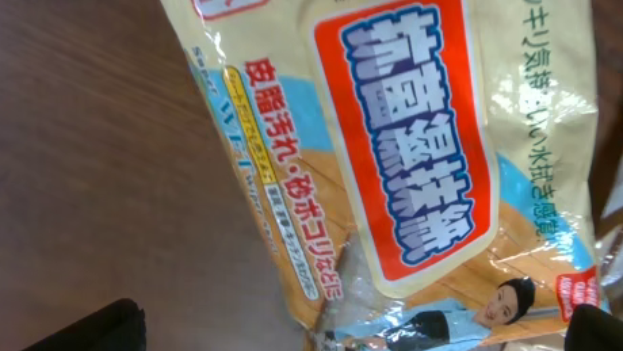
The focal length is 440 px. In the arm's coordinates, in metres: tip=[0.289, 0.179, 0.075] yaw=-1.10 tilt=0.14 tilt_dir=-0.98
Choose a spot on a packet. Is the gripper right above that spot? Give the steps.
Packet: at (386, 38)
Spot straight below the gripper: (333, 216)
Gap right in the image ≈ 0.017 m
Gap up in the image ≈ 0.053 m
Image right, in the arm's axes = (cos(yaw), sin(yaw)) = (cos(-1.10), sin(-1.10)) = (0.454, -0.891)
Image up, in the arm's axes = (-sin(yaw), cos(yaw)) = (0.891, 0.454)
Move = gap right × image right + gap up × image up = 0.017 × (0.454, -0.891) + 0.053 × (0.891, 0.454) = (0.055, 0.009) m
New position = tip + move = (0.289, 0.179) + (0.055, 0.009) = (0.344, 0.188) m
Length of the move = √(0.055² + 0.009²) = 0.056 m
Lined up (within 0.02 m)? 0.056 ≥ 0.02, so no
